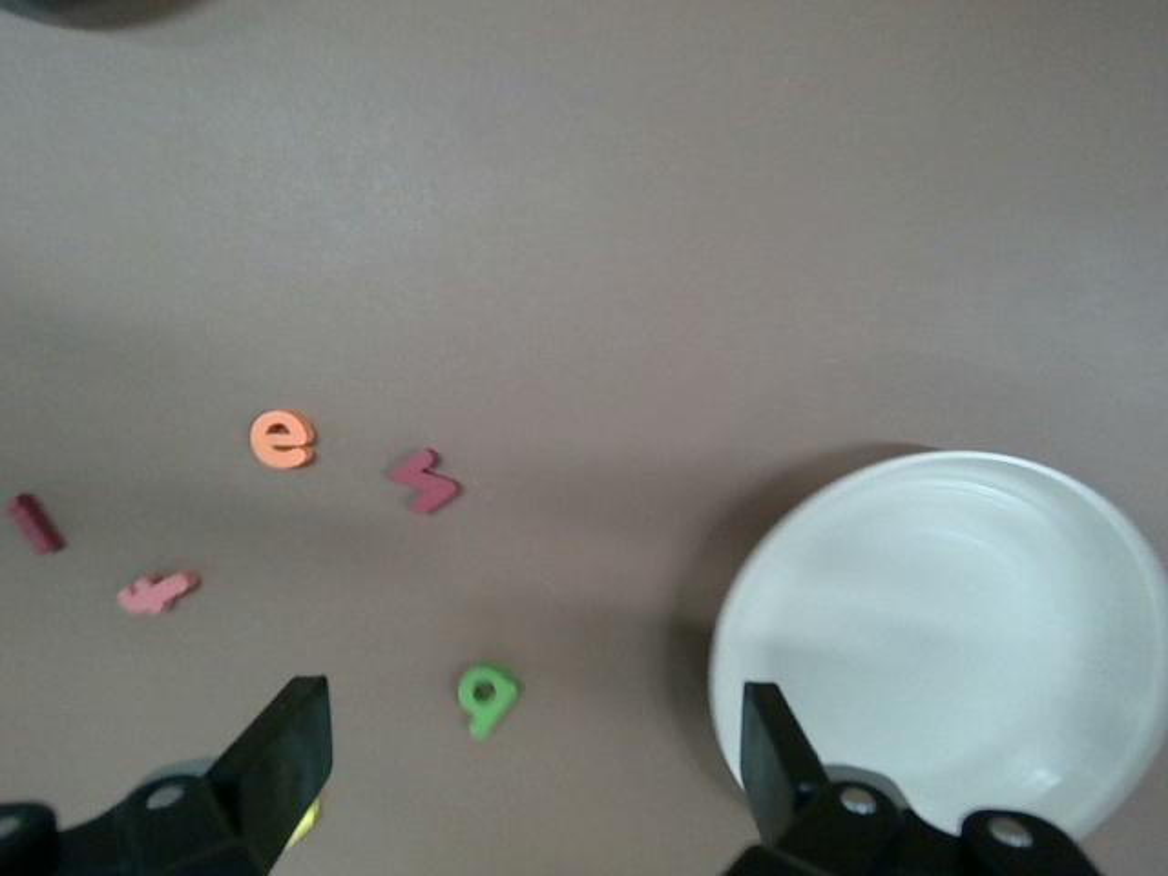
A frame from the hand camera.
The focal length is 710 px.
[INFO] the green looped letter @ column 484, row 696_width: 2.7 centimetres
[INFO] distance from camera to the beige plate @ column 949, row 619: 32.1 centimetres
